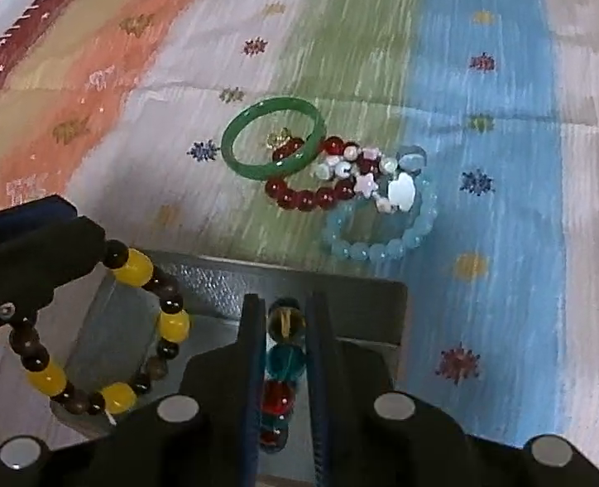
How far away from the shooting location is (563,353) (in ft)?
0.79

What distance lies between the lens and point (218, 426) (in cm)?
8.2

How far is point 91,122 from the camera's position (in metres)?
0.39

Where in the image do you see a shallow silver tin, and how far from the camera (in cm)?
[206,282], 24.5 cm

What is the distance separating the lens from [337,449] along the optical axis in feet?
0.25

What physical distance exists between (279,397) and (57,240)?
0.229 feet

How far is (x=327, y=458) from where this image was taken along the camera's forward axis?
75mm

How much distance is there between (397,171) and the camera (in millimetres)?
315

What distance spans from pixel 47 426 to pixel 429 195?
267 mm

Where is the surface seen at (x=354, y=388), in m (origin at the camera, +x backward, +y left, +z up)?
(-0.089, -0.010, -0.026)

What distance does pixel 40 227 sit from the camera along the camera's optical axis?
0.13 m

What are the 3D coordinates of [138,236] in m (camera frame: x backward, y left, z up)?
(-0.319, 0.104, 0.003)

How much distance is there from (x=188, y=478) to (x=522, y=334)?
8.87 inches

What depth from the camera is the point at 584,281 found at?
0.26m

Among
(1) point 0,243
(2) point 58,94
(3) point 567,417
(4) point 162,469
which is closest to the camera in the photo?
(4) point 162,469

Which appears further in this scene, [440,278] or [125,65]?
[125,65]

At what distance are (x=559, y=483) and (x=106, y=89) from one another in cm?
43.7

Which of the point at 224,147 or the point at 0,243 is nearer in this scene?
the point at 0,243
